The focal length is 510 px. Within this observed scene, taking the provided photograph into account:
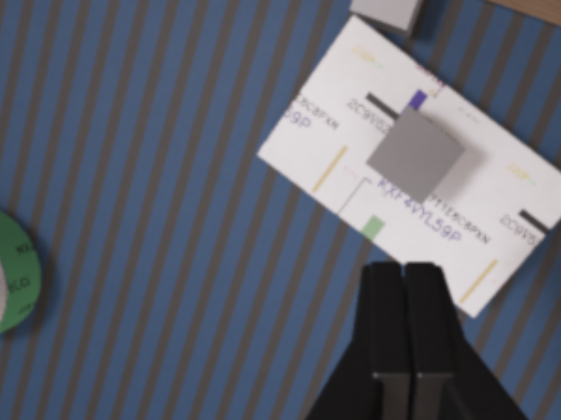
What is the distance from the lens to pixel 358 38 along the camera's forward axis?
241 millimetres

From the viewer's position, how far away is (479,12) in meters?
0.252

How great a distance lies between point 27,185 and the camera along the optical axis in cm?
34.9

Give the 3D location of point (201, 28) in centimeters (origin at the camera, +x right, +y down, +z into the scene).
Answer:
(-4.1, -10.2, 29.8)

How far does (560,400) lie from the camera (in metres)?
0.278

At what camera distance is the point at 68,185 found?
341 mm

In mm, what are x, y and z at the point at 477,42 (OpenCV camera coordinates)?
(105, -90, 255)

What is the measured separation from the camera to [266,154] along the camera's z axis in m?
0.266

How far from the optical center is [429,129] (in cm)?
21.0

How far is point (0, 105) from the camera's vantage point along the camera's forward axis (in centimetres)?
34.3
